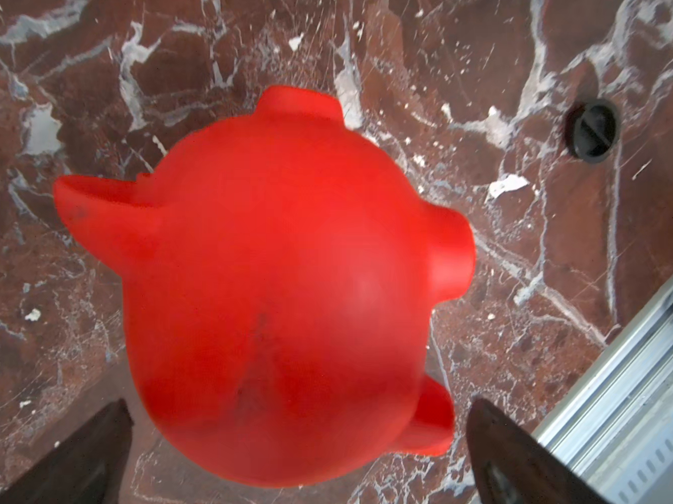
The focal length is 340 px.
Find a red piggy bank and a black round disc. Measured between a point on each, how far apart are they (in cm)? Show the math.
Red piggy bank: at (286, 261), depth: about 7.8 cm
Black round disc: at (594, 117), depth: about 20.4 cm
Offset in the image plane: about 19.6 cm
Depth offset = 20.4 - 7.8 = 12.6 cm
Distance = sqrt(offset in the image plane^2 + depth offset^2) = sqrt(19.6^2 + 12.6^2) = 23.3 cm
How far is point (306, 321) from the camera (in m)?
0.08
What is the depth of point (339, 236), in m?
0.08
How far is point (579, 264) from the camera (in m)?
0.23
